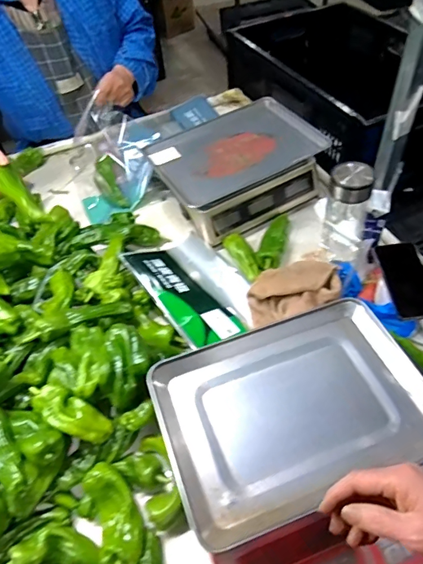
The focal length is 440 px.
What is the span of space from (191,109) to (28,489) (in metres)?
1.006

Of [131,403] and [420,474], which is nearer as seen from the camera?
[420,474]

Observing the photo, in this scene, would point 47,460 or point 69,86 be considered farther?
point 69,86

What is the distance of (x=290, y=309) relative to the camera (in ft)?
2.318

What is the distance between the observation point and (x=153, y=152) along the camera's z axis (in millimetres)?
904

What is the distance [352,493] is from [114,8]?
1120mm

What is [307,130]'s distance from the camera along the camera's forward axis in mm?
902

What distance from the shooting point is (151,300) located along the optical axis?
759 millimetres

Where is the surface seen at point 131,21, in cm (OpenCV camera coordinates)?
(-19.4, -63.3, 107.4)

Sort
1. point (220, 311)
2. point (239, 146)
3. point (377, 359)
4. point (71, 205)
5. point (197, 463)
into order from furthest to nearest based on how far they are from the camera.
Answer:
1. point (71, 205)
2. point (239, 146)
3. point (220, 311)
4. point (377, 359)
5. point (197, 463)

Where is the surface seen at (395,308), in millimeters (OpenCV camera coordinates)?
(287, 42, 691)

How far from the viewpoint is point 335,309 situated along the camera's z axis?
2.107 ft

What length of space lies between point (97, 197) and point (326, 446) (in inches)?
28.93

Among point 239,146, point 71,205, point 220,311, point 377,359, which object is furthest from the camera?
point 71,205

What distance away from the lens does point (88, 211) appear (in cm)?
100.8

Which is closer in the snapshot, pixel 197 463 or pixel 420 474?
pixel 420 474

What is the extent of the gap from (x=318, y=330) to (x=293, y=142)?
0.443m

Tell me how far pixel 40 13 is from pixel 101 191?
0.405 metres

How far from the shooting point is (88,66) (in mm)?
1036

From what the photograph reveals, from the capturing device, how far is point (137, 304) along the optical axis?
0.763 m

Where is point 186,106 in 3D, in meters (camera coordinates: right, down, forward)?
(-0.070, -0.487, 1.223)

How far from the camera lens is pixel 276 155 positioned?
0.893 metres

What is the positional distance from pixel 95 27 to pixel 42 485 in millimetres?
961
